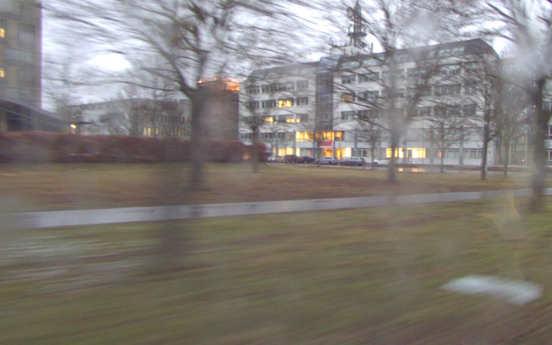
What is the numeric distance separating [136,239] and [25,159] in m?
24.9

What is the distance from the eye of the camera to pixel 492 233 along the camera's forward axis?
7.74 meters

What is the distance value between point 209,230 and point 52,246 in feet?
7.70

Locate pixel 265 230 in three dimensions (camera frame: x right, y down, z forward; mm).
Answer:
(-161, 985, 8159)

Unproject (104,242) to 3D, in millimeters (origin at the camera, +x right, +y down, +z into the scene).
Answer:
(-2529, 998, 7084)

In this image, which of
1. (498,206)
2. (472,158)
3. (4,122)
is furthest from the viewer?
(472,158)

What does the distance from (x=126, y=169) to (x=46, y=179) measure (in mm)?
8597

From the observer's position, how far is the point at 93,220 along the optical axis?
370 inches

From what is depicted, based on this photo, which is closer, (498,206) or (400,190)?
(498,206)

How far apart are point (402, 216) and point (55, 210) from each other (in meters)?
7.70

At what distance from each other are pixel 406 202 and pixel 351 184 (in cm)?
723

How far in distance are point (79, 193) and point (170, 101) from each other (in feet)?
84.1

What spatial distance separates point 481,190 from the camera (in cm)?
1792

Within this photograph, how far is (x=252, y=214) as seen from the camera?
399 inches

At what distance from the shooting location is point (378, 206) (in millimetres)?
11857

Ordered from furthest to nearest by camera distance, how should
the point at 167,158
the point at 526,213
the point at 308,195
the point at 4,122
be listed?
1. the point at 4,122
2. the point at 167,158
3. the point at 308,195
4. the point at 526,213

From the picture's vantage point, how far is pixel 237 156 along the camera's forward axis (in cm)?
3985

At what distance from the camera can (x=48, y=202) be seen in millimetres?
12066

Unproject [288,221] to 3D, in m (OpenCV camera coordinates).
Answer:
(0.25, 0.93, 8.88)

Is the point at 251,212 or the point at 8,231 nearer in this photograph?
the point at 8,231

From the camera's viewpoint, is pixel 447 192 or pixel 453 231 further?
pixel 447 192

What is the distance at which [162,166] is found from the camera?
108 feet

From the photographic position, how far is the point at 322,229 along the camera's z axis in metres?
8.24
